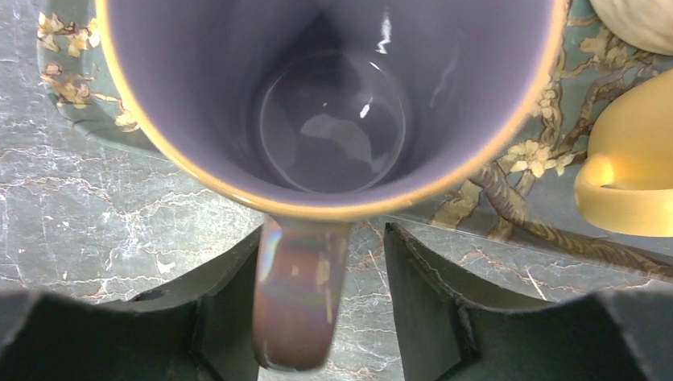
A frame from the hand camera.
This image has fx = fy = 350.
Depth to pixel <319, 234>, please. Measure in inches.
2.9
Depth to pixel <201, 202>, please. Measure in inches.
7.9
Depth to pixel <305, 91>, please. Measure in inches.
6.7
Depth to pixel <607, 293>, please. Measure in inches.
1.3
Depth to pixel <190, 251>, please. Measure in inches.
8.0
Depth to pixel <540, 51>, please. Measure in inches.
2.6
